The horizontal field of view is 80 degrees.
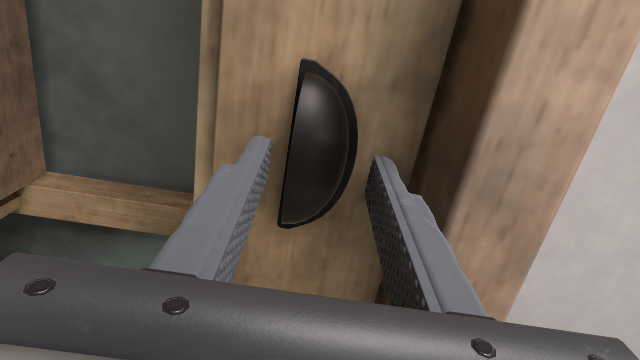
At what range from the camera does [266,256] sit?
0.824 feet

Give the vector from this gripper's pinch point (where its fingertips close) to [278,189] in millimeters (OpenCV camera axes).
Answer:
(-25, 13, 23)

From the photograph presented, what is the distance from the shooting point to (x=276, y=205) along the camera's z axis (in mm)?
236

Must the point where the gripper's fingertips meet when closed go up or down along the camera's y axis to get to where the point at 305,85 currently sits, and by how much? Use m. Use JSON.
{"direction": "up", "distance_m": 0.041}

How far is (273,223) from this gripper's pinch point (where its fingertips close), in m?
0.056

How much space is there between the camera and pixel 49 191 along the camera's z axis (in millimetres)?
744

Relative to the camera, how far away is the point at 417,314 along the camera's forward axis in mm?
78

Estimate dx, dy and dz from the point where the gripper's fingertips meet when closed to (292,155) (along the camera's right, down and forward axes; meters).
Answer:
(-0.014, -0.005, -0.015)

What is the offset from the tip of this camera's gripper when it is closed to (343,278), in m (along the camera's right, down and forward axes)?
(0.016, 0.074, 0.050)

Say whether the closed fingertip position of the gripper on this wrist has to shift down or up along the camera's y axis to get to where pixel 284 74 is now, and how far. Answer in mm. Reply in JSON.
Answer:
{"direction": "up", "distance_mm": 50}

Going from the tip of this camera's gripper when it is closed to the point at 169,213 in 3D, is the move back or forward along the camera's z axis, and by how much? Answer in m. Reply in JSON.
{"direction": "forward", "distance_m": 0.553}

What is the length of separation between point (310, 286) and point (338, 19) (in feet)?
0.557

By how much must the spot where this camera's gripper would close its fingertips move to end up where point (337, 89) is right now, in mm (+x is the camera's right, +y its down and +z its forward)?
(10, -42, -3)

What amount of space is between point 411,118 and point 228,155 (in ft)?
0.353

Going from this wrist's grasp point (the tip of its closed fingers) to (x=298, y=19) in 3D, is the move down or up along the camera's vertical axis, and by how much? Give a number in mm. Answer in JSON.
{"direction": "up", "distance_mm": 75}

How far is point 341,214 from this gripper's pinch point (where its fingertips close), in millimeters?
44

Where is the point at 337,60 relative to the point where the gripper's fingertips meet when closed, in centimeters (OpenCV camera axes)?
(1.0, -5.6, -0.7)

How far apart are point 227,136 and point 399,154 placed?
0.329ft

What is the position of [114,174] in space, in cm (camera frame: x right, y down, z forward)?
(-45.6, -1.2, 84.3)

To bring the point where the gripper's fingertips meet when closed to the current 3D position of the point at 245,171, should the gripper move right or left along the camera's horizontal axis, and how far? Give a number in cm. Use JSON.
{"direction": "left", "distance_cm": 3.0}
